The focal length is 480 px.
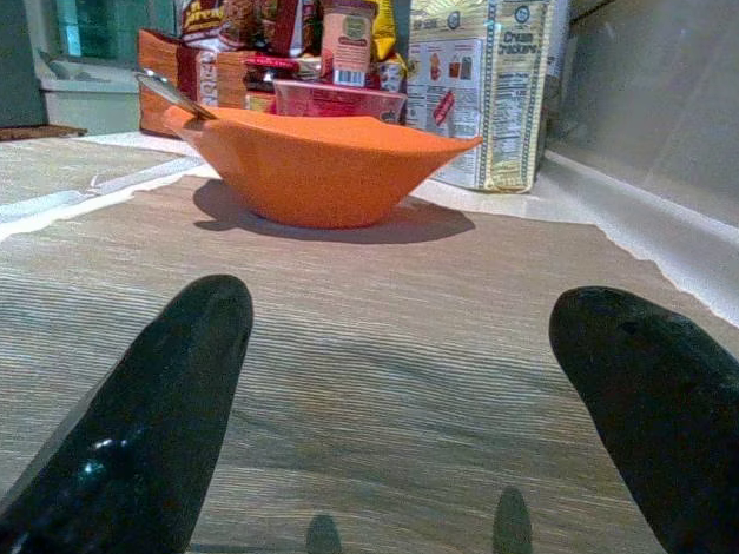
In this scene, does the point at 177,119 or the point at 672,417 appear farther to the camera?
the point at 177,119

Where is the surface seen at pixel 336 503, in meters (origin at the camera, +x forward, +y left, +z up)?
(0.195, 0.014, -0.093)

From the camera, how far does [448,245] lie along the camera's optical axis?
0.28 metres

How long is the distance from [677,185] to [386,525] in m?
0.28

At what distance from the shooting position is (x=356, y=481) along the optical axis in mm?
188

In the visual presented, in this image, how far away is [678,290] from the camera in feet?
0.80

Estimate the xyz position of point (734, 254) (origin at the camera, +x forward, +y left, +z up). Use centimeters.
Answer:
(23.3, -18.0, 1.1)

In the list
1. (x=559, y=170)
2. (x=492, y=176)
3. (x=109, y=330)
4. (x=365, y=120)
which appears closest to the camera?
(x=109, y=330)

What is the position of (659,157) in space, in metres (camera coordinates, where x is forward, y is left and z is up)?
(0.340, -0.209, 0.086)

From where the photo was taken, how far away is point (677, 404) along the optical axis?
0.07m

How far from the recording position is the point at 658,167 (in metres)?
0.34

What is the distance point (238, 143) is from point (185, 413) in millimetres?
178

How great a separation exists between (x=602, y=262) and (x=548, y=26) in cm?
26.5

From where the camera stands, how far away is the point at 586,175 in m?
0.47

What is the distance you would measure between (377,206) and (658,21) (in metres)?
0.28

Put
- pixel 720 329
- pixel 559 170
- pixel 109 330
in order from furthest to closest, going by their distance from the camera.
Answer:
1. pixel 559 170
2. pixel 720 329
3. pixel 109 330

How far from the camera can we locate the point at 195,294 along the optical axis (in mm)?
86

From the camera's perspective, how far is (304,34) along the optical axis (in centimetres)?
54.3

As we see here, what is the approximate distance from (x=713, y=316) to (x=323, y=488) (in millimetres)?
190

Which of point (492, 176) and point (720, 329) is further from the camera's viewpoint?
point (492, 176)

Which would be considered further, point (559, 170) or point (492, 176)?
point (559, 170)

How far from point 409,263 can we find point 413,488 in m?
0.11

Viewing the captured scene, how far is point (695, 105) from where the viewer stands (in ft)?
0.98
